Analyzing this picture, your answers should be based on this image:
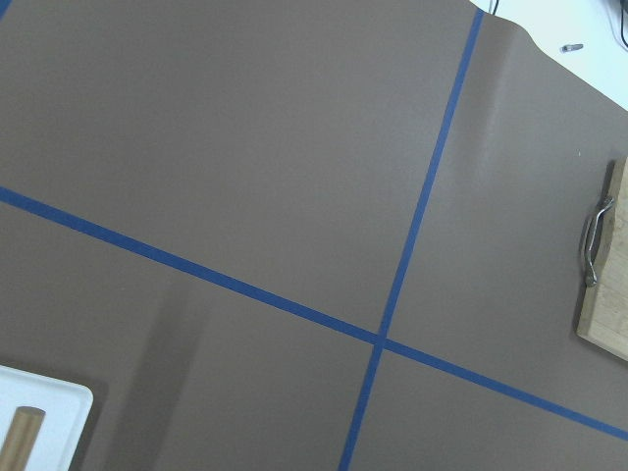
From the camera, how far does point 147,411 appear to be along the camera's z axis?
14.06 inches

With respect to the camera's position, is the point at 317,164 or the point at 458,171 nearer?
the point at 317,164

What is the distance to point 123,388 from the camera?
35.3 cm

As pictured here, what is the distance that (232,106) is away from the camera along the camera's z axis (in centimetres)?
40.8

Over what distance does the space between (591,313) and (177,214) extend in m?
0.464

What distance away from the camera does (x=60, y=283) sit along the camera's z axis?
34.5cm

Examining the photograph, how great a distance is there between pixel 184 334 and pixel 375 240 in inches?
7.70

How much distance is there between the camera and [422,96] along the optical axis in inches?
19.05

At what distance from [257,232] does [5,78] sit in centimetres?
22.7

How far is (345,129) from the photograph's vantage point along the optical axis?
0.447m

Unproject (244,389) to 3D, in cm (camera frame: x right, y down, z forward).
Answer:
(-5.9, 12.7, 38.6)

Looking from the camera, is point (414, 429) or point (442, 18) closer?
point (414, 429)

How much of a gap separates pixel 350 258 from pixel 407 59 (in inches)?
8.79

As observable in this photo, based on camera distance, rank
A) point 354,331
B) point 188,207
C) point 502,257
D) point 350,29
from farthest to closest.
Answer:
point 502,257
point 350,29
point 354,331
point 188,207

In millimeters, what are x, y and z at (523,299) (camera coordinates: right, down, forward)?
(230, 68, 503)

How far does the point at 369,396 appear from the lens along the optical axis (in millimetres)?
426

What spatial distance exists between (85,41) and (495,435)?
1.739 feet

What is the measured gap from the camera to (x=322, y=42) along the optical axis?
0.448 meters

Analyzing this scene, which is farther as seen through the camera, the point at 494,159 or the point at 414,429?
the point at 494,159

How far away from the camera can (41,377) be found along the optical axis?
1.090 feet

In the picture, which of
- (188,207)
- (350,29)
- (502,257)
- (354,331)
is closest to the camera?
(188,207)

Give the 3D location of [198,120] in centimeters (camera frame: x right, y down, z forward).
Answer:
(-10.1, -10.3, 39.7)

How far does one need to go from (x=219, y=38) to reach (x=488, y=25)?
1.039ft
